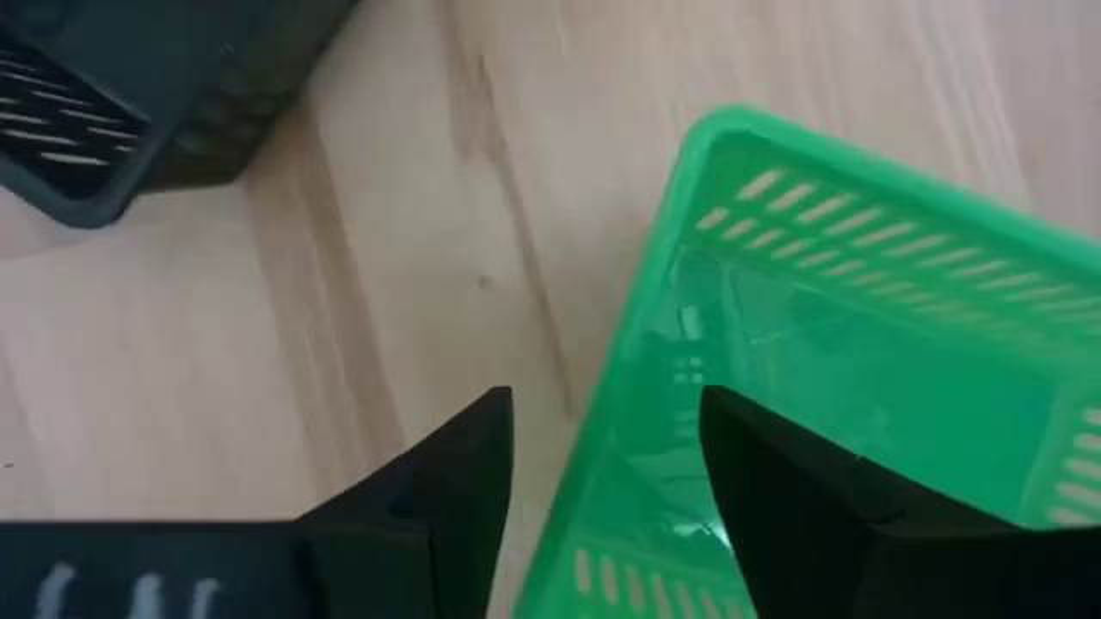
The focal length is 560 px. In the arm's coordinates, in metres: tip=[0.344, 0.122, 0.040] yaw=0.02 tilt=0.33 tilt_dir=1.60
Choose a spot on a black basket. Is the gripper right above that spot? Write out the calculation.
Black basket: pixel (150, 85)
Where the gripper would land: (593, 376)
Gap right in the picture ≈ -0.115 m
Gap up in the picture ≈ 0.075 m
Picture right, in the arm's axes = (cos(yaw), sin(yaw)) = (cos(0.02), sin(0.02)) = (1.000, 0.020)
Picture up, in the arm's axes = (-sin(yaw), cos(yaw)) = (-0.020, 1.000)
Move = gap right * picture right + gap up * picture up = -0.115 * (1.000, 0.020) + 0.075 * (-0.020, 1.000) = (-0.117, 0.073) m
Goal = tip + move = (0.344, 0.122) + (-0.117, 0.073) = (0.227, 0.195) m
Length of the move = sqrt((-0.117)^2 + 0.073^2) = 0.138 m
Lined up (within 0.02 m)? 0.138 >= 0.02, so no
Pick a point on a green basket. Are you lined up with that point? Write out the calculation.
Green basket: pixel (850, 293)
Where the gripper would land: (593, 376)
Gap right in the picture ≈ 0.068 m
Gap up in the picture ≈ 0.022 m
Picture right, in the arm's axes = (cos(yaw), sin(yaw)) = (cos(0.02), sin(0.02)) = (1.000, 0.020)
Picture up, in the arm's axes = (-sin(yaw), cos(yaw)) = (-0.020, 1.000)
Move = gap right * picture right + gap up * picture up = 0.068 * (1.000, 0.020) + 0.022 * (-0.020, 1.000) = (0.068, 0.023) m
Goal = tip + move = (0.344, 0.122) + (0.068, 0.023) = (0.412, 0.145) m
Length of the move = sqrt(0.068^2 + 0.023^2) = 0.072 m
Lined up (within 0.02 m)? 0.072 >= 0.02, so no
